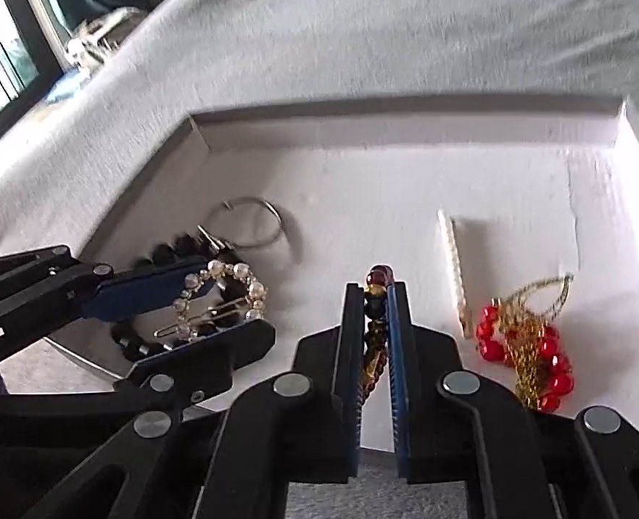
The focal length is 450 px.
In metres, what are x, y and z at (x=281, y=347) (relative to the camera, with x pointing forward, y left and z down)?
(0.204, 0.018, 0.041)

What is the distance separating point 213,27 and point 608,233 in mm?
516

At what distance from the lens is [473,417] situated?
0.072 meters

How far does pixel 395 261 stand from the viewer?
0.706 ft

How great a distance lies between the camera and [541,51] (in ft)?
1.001

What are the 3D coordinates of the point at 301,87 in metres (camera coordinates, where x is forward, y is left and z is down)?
(0.359, 0.017, -0.145)

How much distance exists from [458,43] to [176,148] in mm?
252

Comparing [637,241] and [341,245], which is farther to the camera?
[341,245]

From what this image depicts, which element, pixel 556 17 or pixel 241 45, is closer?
pixel 556 17

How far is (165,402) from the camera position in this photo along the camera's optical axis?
0.117 meters

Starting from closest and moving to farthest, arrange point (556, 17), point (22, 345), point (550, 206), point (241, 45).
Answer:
point (22, 345) → point (550, 206) → point (556, 17) → point (241, 45)

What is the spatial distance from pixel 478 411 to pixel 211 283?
143mm

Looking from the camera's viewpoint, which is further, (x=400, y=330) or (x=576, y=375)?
(x=576, y=375)

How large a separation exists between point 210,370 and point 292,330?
7.0 cm

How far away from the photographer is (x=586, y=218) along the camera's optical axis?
0.631 ft

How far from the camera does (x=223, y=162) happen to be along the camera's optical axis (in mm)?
308

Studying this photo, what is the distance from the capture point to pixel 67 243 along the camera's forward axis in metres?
0.306

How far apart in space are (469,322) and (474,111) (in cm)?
12.3

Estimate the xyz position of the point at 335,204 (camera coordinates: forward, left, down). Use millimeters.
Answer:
(251, -9, -31)

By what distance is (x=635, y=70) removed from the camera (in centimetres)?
26.2

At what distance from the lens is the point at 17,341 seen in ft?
0.469

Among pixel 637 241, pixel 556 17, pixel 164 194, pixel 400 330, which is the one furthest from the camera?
pixel 556 17
